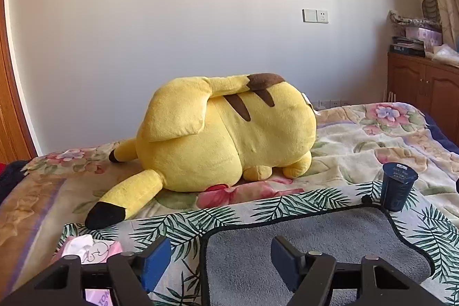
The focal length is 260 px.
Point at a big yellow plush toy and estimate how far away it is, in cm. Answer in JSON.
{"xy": [205, 132], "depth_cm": 46.4}
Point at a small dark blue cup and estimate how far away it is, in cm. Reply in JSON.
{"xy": [400, 178], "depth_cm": 33.8}
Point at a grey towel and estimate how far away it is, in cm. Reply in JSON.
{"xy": [244, 281], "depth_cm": 28.1}
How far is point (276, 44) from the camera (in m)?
1.299
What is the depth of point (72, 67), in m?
1.210
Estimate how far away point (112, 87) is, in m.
1.319
